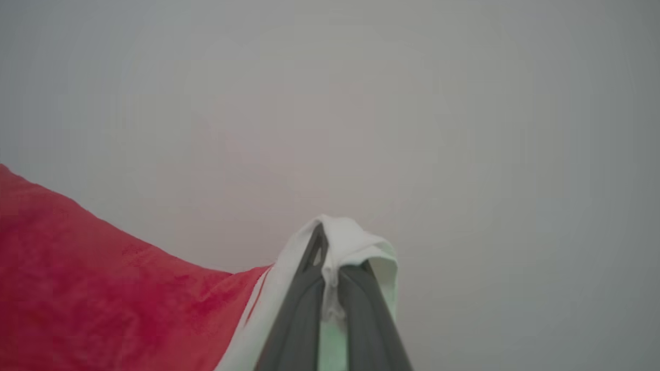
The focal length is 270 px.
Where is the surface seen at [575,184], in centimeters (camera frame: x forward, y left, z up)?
(32.3, -30.2, 0.1)

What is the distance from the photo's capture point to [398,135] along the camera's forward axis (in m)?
0.370

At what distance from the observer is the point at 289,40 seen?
0.383m

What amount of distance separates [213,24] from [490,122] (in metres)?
0.422

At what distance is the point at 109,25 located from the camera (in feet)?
1.385

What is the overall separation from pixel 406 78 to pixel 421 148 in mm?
95

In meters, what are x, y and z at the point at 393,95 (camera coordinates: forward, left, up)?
(0.364, -0.087, 0.123)

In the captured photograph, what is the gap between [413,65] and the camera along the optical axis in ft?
1.158

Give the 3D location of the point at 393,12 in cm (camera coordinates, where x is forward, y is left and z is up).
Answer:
(34.7, -8.4, 22.8)

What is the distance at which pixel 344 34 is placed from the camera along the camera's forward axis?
366 millimetres

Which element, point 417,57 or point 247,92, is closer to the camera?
point 417,57

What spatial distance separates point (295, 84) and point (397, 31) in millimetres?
157

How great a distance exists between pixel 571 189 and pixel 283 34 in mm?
433

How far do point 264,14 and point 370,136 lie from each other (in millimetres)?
237

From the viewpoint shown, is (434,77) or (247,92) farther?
(247,92)

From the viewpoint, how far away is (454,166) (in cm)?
35.7

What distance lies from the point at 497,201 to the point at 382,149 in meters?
0.165

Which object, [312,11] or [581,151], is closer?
[581,151]

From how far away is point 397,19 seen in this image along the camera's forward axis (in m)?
0.348

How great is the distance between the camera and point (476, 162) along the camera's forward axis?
349 mm

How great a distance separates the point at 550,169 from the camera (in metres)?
0.328
